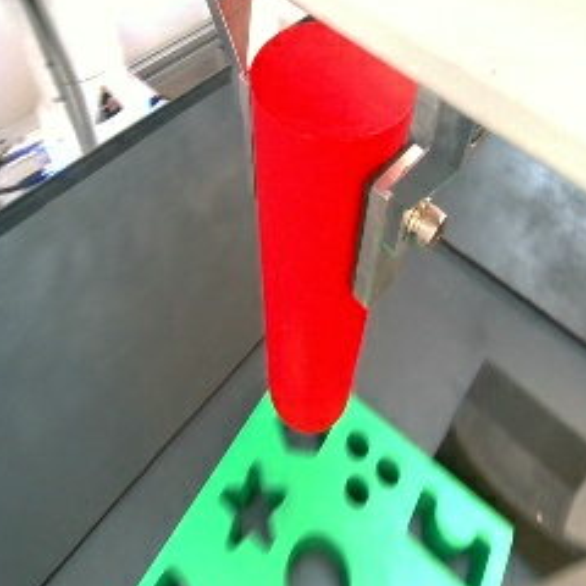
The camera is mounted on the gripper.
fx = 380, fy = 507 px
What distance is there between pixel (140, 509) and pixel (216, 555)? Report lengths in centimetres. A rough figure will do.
It's about 11 centimetres.
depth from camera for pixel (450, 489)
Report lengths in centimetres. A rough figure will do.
33 centimetres or so.
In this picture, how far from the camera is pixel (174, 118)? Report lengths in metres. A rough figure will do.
It's about 0.40 metres away.
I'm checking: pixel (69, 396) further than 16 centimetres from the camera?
yes
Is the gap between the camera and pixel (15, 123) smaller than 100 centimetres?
yes
